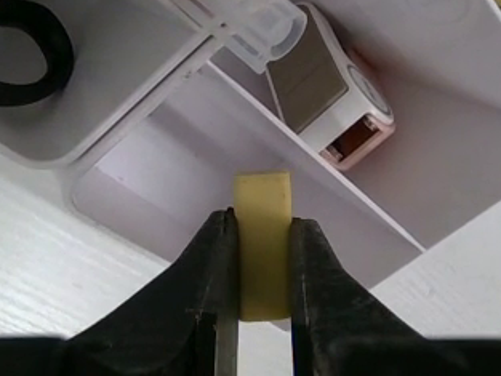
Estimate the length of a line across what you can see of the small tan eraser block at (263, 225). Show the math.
Physical size ≈ 3.3 cm
Endpoints: (263, 173), (263, 320)
Size in pixels = 320 - 173 = 147 px
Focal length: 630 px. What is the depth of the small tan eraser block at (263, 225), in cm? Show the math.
Distance = focal length × physical size / size in pixels = 630 × 3.3 / 147 = 14.1 cm
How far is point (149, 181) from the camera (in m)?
0.233
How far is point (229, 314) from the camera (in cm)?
10.4
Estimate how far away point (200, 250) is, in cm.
11.8
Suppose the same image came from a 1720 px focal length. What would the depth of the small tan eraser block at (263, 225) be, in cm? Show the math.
Distance = focal length × physical size / size in pixels = 1720 × 3.3 / 147 = 38.6 cm
